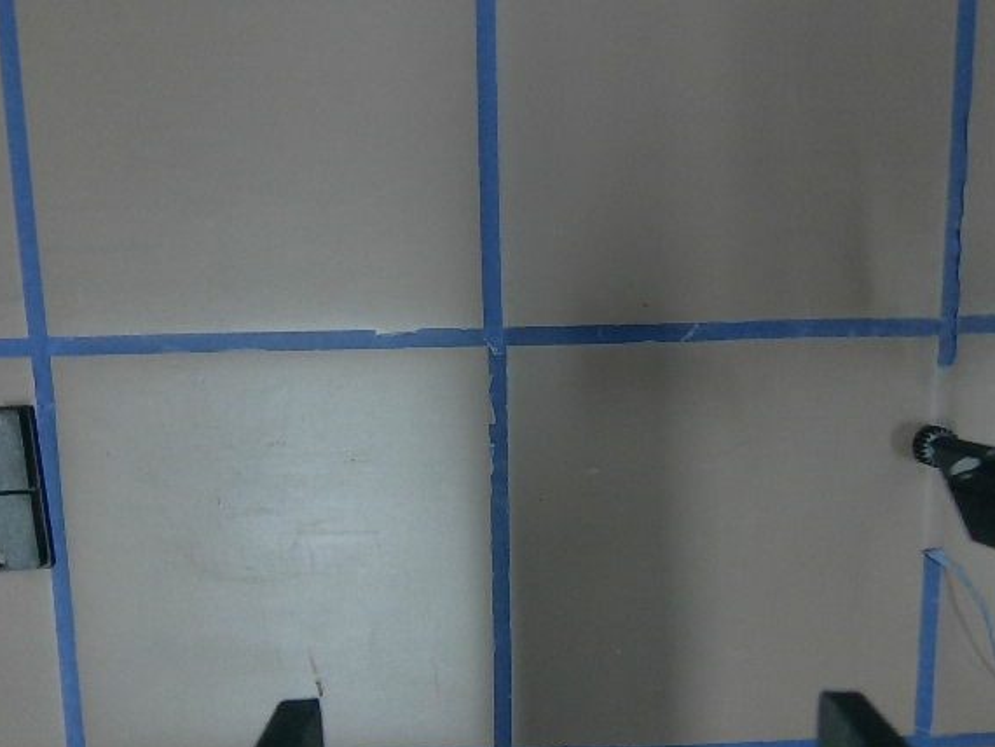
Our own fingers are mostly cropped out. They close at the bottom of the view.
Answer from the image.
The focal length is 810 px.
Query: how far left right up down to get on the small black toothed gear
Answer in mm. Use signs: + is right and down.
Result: [+212, -14]
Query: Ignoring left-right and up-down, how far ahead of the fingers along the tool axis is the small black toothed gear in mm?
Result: 281
